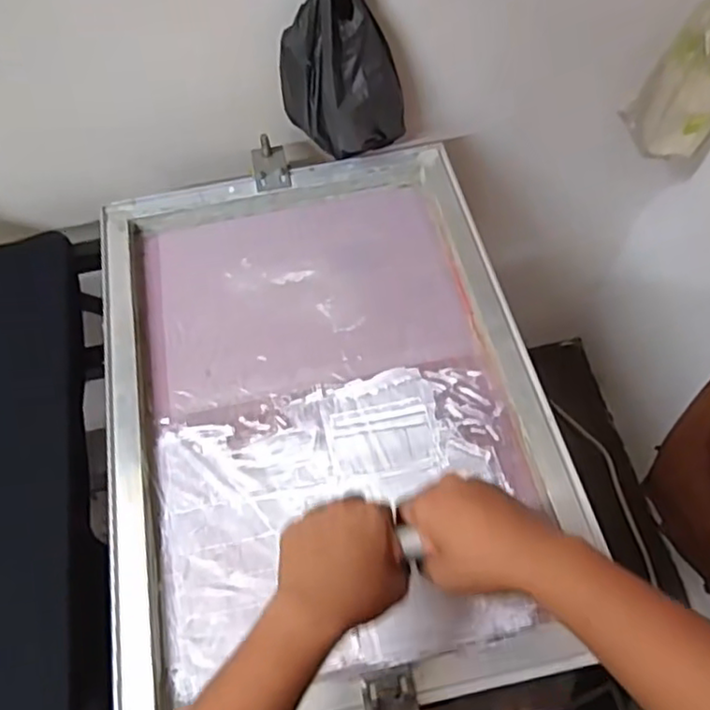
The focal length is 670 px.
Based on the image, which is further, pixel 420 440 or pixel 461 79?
pixel 461 79

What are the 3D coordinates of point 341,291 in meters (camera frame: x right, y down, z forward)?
(-0.016, -0.078, 0.827)

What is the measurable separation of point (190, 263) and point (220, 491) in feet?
1.047

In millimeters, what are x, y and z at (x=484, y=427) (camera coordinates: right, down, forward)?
(139, 79, 720)

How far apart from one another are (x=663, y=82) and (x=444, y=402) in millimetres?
637

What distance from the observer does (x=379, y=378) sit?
0.758 m

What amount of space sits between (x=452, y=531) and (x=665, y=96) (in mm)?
833

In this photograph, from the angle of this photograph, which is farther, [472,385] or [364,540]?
[472,385]

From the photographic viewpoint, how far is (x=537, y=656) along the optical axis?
1.903ft

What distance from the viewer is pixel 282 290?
32.86 inches

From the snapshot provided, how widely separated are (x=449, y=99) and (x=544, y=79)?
0.577 ft

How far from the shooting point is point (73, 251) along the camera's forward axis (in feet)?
3.007

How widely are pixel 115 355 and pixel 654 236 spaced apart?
1.021 metres

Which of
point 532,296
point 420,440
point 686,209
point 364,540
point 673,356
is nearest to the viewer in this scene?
point 364,540

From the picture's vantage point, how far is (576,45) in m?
1.113

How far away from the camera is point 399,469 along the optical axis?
700mm

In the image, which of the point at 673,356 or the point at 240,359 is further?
the point at 673,356

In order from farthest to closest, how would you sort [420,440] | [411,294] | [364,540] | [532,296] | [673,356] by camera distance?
[532,296] > [673,356] > [411,294] > [420,440] > [364,540]

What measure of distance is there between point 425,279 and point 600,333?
0.905 m

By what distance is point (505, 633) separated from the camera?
61.1cm

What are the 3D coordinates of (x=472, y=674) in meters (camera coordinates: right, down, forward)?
(0.103, 0.280, 0.576)

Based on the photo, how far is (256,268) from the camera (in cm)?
85.6

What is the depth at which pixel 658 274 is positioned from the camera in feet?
4.318
